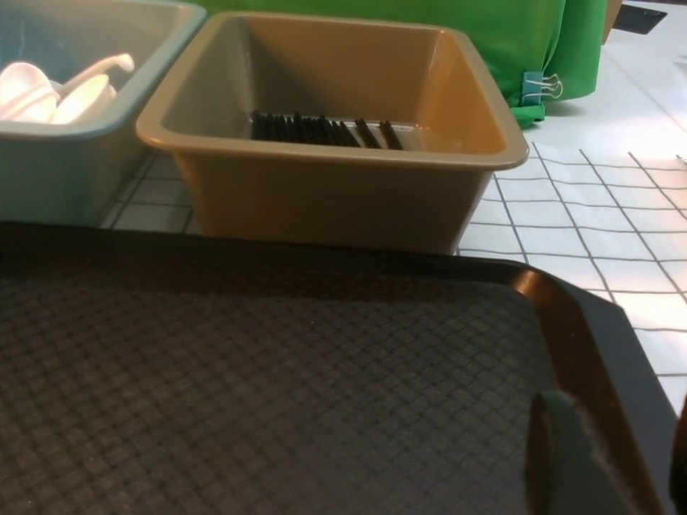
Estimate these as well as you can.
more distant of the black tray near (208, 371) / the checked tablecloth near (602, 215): The checked tablecloth.
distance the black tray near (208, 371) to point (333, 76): 36.5 centimetres.
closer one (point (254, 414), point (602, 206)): Point (254, 414).
